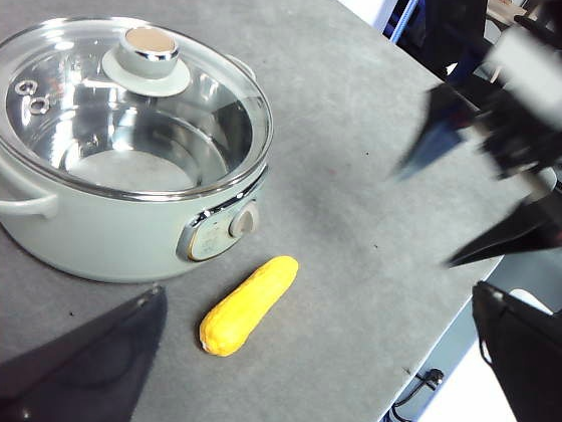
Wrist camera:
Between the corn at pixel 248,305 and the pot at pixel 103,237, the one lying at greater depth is the corn.
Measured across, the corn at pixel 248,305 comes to 1.5 inches.
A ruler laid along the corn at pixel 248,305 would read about 5.1 inches.
